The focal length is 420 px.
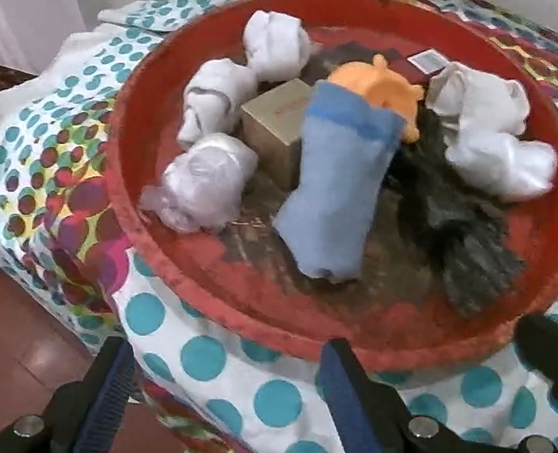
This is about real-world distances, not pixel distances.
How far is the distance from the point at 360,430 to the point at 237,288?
15.0 cm

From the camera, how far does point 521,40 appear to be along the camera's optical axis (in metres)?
0.371

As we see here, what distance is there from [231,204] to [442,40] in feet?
0.835

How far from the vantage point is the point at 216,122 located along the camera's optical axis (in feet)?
0.838

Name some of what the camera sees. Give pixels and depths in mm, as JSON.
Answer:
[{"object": "cloth", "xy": [287, 403], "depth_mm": 195}, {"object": "tan box", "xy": [279, 119], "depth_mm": 235}, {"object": "blue sleeve", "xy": [338, 186], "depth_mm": 197}]

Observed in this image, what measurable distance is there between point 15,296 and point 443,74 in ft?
3.260

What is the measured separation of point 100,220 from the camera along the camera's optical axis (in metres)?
0.250

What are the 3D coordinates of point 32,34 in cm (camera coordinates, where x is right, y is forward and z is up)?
(-68.8, 94.7, 56.2)

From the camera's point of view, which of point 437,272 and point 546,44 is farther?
point 546,44

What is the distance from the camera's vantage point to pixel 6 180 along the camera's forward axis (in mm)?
417

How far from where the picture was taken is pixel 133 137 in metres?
0.261

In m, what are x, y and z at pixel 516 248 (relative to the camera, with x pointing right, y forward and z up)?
(0.156, 0.240, -0.013)

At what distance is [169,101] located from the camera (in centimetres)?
30.2

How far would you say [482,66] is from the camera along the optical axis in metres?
0.312

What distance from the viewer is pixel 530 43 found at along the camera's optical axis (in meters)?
0.369

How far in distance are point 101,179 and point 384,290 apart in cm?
19.9

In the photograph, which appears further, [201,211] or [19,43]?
[19,43]

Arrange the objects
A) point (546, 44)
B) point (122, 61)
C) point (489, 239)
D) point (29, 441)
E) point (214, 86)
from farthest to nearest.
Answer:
point (122, 61)
point (546, 44)
point (214, 86)
point (489, 239)
point (29, 441)
